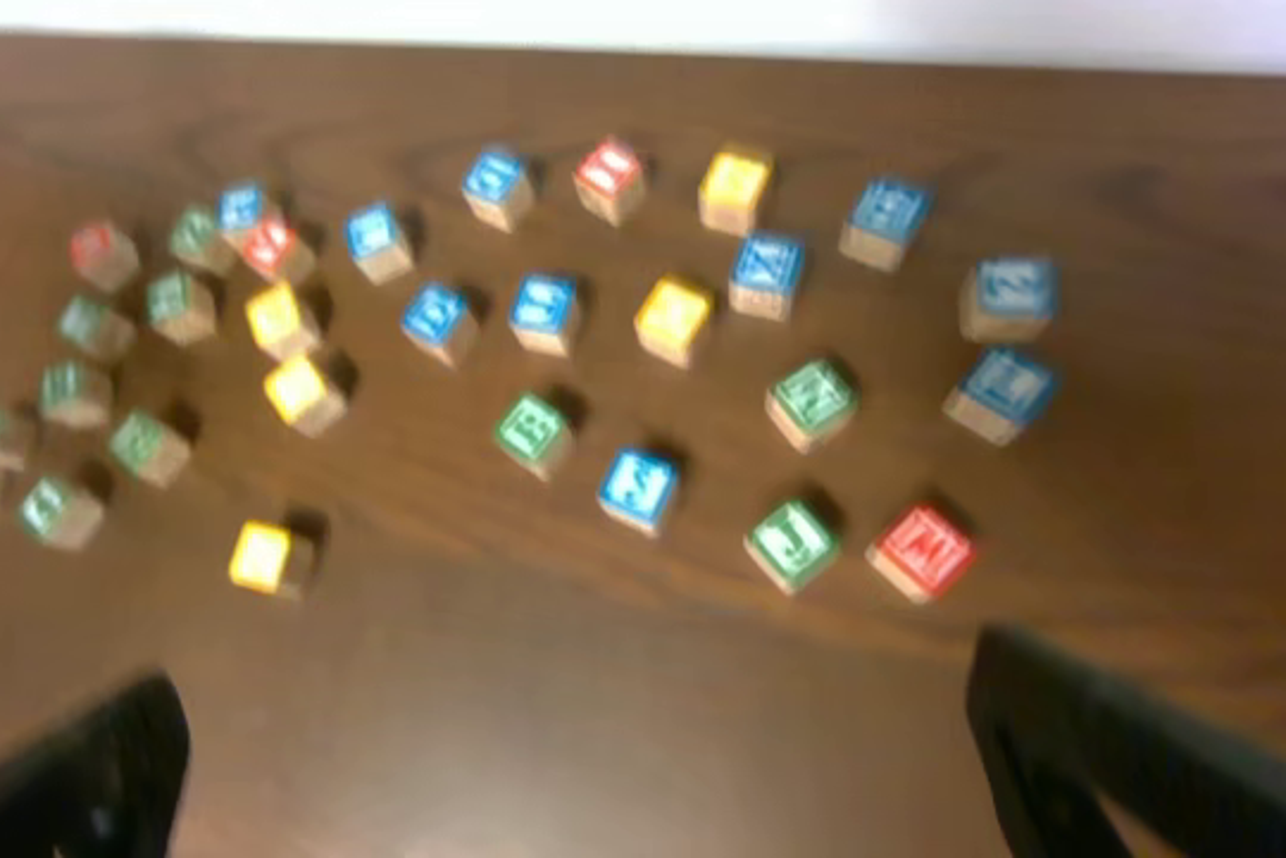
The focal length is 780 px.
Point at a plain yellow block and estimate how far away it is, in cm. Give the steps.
Pixel: (677, 308)
Edges: (654, 344), (691, 286)
Apparent size = sqrt((691 - 654)^2 + (344 - 286)^2) = 69 px
True size: about 3.7 cm
Depth = focal length * true size / apparent size = 780 * 3.7 / 69 = 41.8 cm
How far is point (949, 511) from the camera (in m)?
0.381
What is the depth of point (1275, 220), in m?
0.390
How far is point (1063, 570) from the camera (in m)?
0.362
